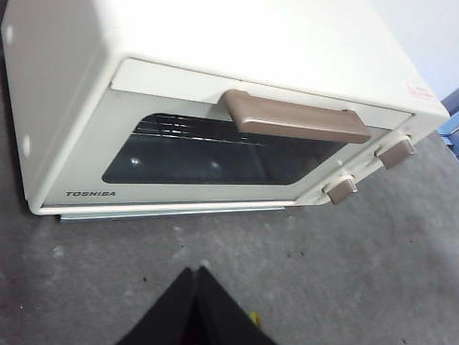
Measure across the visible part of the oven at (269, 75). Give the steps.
True span ≈ 38.8 cm
Edge pixels: (8, 88), (415, 69)
Span in the image = √((415 - 8)² + (88 - 69)²) = 407 px
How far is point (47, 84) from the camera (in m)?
0.294
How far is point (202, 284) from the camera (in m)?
0.107
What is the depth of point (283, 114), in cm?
28.0
